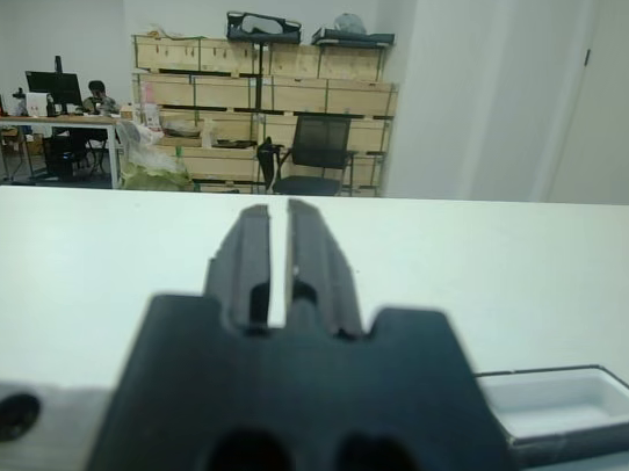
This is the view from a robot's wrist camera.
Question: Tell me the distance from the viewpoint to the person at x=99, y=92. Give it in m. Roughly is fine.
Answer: 3.2 m

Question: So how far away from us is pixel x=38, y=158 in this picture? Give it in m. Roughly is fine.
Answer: 3.1 m

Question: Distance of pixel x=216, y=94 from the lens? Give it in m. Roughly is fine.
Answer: 2.5 m

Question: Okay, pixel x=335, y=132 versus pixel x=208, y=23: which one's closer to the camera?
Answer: Pixel x=335, y=132

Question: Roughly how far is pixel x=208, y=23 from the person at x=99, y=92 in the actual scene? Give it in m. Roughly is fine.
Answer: 1.4 m

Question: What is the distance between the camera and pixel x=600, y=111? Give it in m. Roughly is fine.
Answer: 2.2 m

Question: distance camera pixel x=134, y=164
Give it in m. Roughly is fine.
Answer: 2.1 m

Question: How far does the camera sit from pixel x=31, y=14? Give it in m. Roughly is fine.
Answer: 3.2 m

